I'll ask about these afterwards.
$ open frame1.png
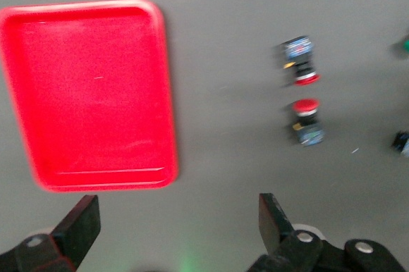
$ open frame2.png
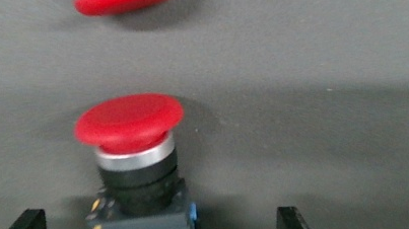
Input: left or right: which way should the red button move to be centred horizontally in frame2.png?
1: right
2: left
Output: 1: right
